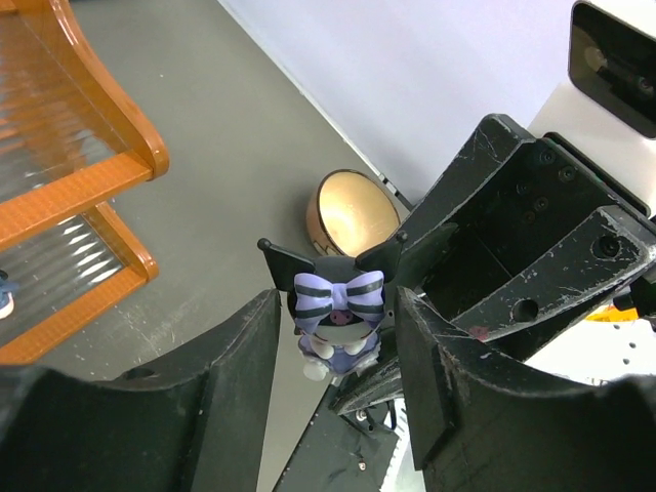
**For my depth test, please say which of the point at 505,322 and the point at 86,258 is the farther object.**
the point at 86,258

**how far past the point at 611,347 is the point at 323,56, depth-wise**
20.9 centimetres

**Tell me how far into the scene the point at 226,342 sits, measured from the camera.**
9.4 centimetres

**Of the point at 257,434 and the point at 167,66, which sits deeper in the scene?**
the point at 167,66

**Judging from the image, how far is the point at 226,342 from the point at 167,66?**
48.5 centimetres

